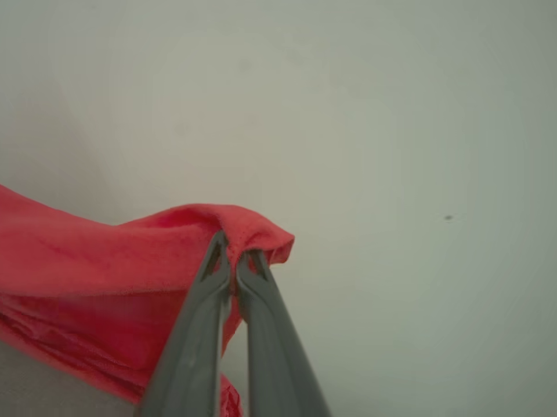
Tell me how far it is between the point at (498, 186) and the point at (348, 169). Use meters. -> Approx. 0.153 m
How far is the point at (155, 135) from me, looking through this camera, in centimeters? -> Approx. 30.3 cm
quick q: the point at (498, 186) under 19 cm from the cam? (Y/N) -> N
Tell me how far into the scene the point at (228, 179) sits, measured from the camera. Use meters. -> Approx. 0.317 m
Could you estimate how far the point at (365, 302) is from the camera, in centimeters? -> Approx. 36.0 cm
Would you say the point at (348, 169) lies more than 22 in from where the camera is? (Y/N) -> N
